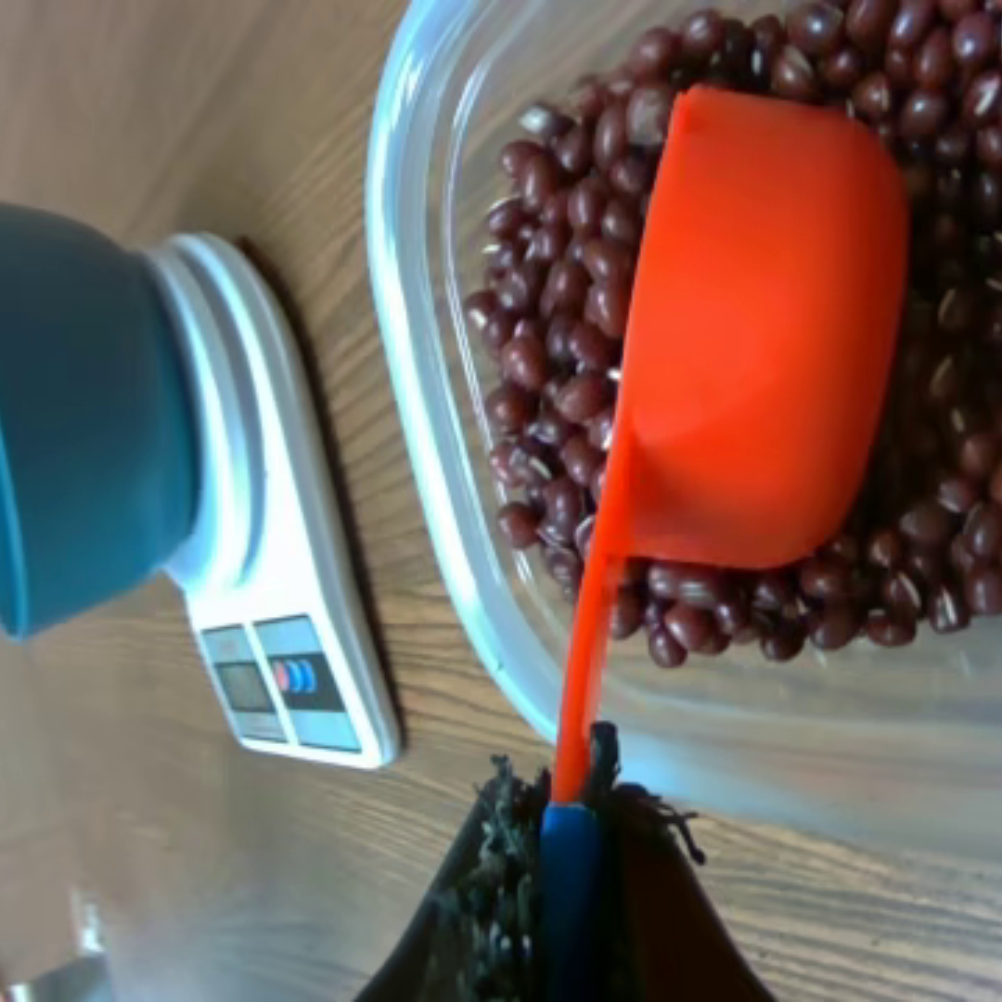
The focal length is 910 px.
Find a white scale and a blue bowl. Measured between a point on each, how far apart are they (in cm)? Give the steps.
White scale: at (257, 569), depth ≈ 35.1 cm
Blue bowl: at (48, 346), depth ≈ 28.1 cm
Offset in the image plane ≈ 8.5 cm
Depth offset = 35.1 − 28.1 = 7.0 cm
Straight-line distance = √(offset in the image plane² + depth offset²) = √(8.5² + 7.0²) = 11.0 cm
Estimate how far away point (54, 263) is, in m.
0.294
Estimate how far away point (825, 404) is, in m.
0.100
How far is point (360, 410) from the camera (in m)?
0.316
